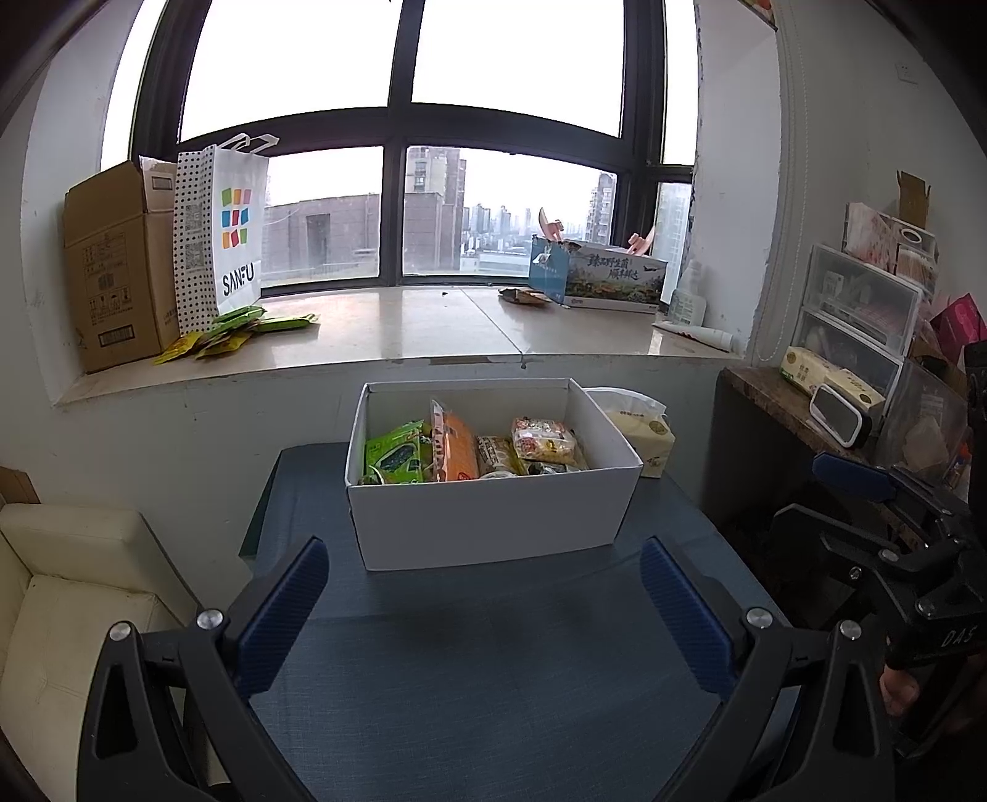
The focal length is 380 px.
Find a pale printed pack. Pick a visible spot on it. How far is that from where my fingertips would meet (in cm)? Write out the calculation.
Where the fingertips would meet: pixel (485, 526), depth ≈ 13.1 cm
Pale printed pack: pixel (543, 440), depth ≈ 45.0 cm
Forward = object depth - fingertip depth = 45.0 - 13.1 = 31.9 cm
Right of the fingertips ≈ 6.9 cm
Down from the fingertips ≈ -2.0 cm
Total distance = sqrt(forward^2 + right^2 + down^2) = sqrt(31.9^2 + 6.9^2 + (-2.0)^2) = 32.7 cm
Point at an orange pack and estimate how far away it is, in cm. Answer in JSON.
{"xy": [457, 448], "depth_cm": 43.1}
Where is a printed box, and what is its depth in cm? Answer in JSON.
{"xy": [605, 278], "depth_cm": 85.2}
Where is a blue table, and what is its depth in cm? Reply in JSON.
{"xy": [494, 667], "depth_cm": 28.9}
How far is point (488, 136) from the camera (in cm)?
80.3
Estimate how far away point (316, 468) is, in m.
0.502
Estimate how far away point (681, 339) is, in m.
0.763
